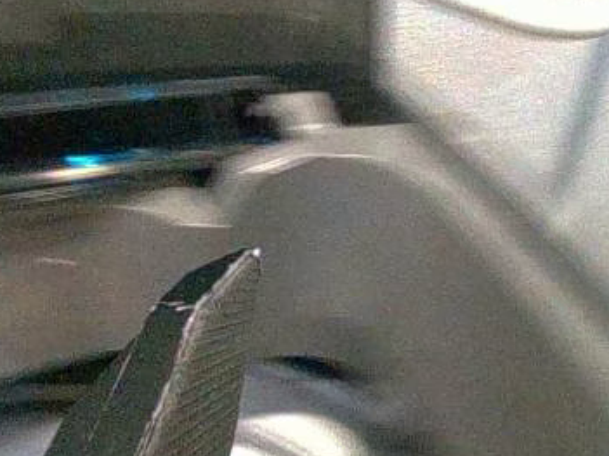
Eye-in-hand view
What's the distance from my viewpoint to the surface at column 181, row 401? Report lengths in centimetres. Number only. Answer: 8.0
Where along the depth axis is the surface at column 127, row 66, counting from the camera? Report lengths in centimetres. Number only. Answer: 25.7
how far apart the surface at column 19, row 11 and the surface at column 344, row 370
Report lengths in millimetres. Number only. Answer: 180
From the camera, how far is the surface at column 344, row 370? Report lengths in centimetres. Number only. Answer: 29.6
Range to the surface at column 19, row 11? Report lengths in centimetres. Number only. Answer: 23.9
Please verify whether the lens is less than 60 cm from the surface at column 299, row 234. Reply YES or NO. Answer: YES
